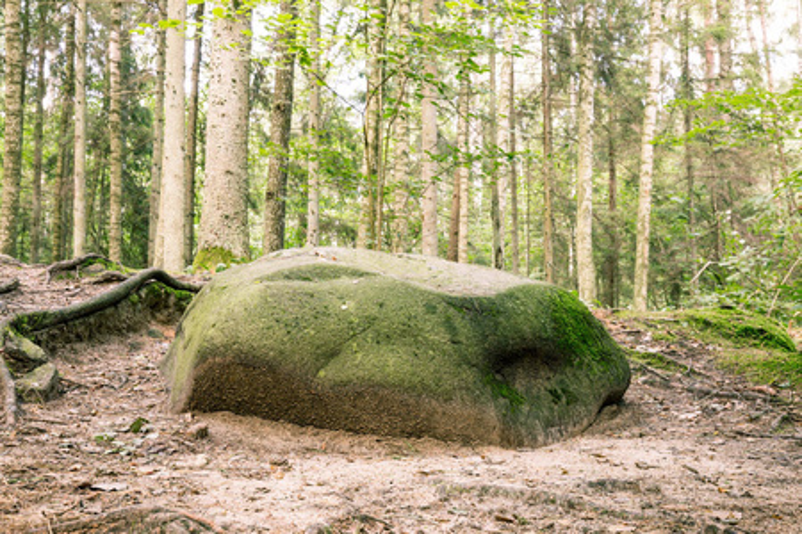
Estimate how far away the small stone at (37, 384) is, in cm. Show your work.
Opposite edges: (15, 382), (59, 382)
Physical span ≈ 30.2 cm
Span in the image = 59 − 15 = 44 px
Focal length ≈ 510 px
Distance from the camera = focal length × physical span ÷ span in the image = 510 × 30.2 ÷ 44 = 350.0 cm
